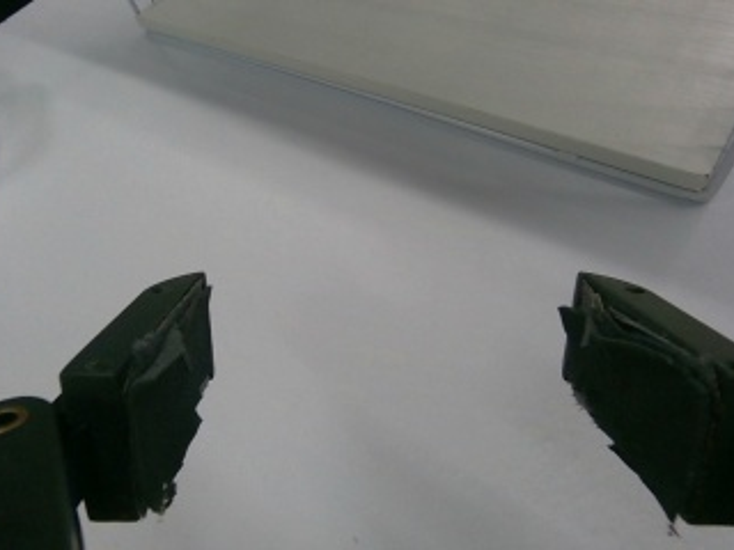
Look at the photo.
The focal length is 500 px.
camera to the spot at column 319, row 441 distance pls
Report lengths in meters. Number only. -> 0.191
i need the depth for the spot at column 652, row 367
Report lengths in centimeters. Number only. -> 7.6
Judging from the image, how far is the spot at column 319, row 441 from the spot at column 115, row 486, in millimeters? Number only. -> 130
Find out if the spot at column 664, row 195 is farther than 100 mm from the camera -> Yes.
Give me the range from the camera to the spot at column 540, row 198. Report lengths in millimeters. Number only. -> 233
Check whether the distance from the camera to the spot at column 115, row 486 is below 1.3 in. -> No.
